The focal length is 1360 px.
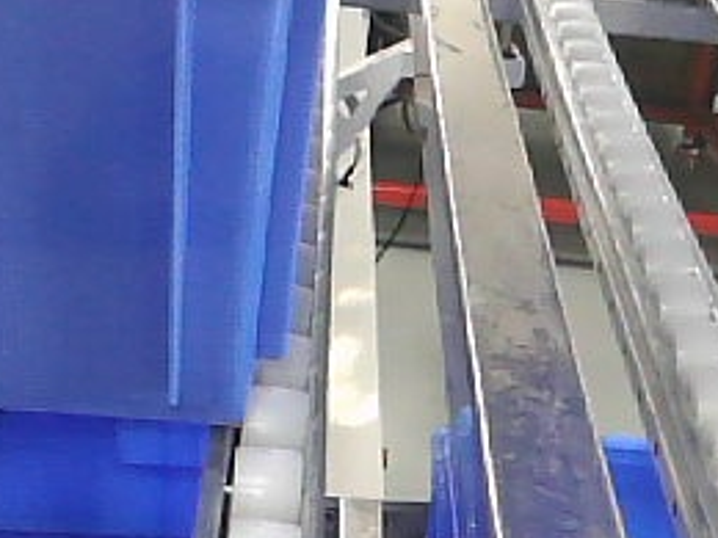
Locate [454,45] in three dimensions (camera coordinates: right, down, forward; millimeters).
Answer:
(53, -124, 777)

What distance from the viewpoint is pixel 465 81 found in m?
0.724

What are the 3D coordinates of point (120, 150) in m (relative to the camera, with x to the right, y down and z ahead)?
(-0.065, -0.032, 0.380)

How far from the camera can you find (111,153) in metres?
0.381

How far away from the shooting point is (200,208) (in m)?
0.395

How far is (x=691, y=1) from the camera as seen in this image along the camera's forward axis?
1.017 meters

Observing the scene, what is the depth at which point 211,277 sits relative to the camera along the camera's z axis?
40.8 centimetres

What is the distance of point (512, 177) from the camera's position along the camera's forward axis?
61.2cm

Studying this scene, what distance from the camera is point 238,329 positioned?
420mm

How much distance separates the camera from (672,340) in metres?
0.551

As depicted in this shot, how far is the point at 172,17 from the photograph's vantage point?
357 mm

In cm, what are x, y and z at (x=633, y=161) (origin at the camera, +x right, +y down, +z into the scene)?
(14.2, -5.5, 71.1)

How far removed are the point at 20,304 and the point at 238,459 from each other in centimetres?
8.9
